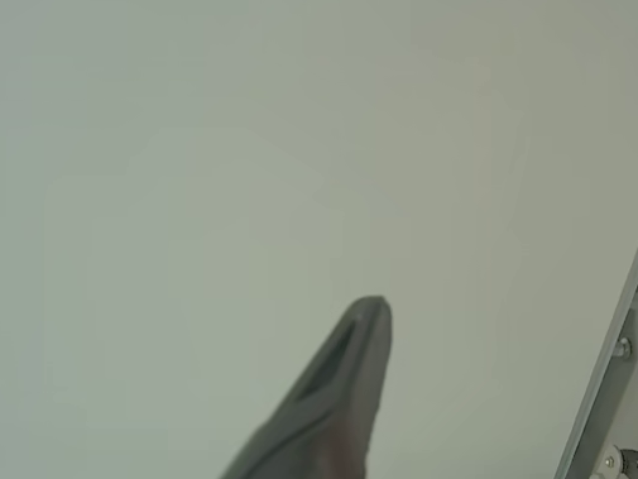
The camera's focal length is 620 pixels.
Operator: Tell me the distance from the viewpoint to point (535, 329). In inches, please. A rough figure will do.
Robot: 35 inches
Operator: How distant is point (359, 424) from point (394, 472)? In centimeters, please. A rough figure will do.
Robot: 101 centimeters
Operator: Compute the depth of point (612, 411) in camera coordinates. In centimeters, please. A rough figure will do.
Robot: 101 centimeters
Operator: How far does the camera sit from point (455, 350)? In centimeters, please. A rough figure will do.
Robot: 91 centimeters
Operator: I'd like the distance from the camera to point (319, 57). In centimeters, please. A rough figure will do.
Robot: 73 centimeters
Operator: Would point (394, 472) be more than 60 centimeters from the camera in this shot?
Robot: yes
